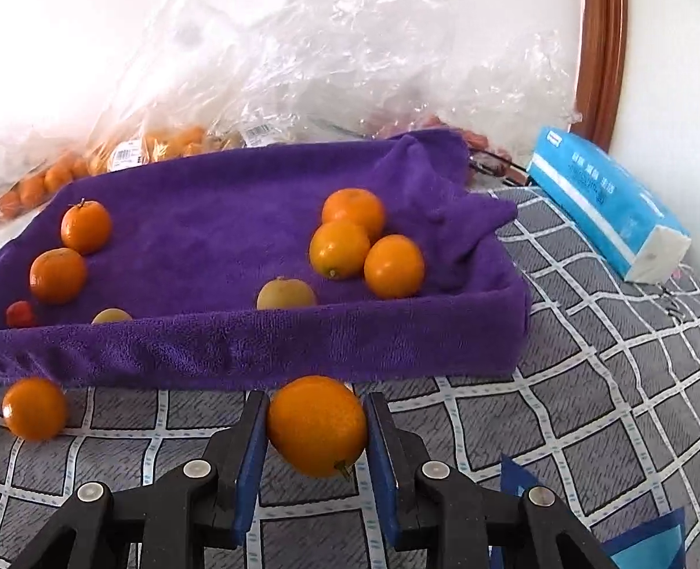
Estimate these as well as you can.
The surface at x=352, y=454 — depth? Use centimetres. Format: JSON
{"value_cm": 9.5}
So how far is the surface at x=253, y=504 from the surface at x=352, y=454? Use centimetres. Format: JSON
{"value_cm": 3.5}
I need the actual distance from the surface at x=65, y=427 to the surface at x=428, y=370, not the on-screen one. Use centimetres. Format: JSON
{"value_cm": 17.4}
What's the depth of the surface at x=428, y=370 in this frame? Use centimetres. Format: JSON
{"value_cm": 15.2}
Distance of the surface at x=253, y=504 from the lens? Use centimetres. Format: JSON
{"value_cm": 7.0}
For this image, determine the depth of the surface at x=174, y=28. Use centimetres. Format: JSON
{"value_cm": 27.8}
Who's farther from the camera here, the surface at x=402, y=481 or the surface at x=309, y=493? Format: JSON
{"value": "surface at x=309, y=493"}
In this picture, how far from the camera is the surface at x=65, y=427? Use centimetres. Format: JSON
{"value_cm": 11.9}
